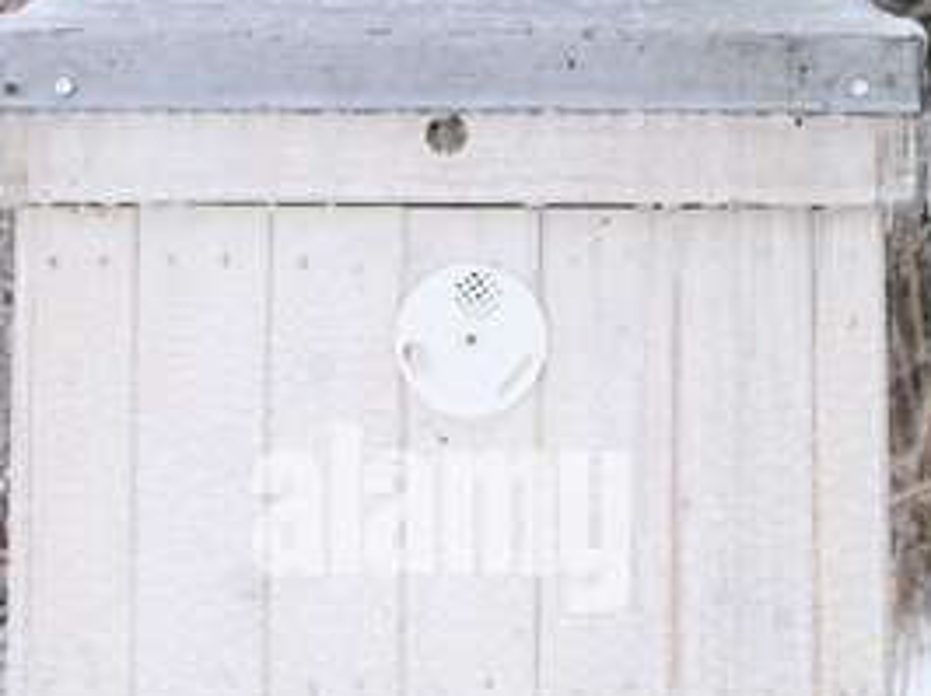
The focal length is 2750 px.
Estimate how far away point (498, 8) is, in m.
1.48
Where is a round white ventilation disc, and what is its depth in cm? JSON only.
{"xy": [470, 341], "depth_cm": 145.8}
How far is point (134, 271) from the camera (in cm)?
148.7
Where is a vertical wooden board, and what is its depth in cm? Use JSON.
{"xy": [334, 480], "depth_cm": 147.3}
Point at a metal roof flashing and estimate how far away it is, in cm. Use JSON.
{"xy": [456, 36], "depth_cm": 146.3}
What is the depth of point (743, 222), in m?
1.48
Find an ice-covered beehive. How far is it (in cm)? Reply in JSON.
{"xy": [446, 463], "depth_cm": 147.8}
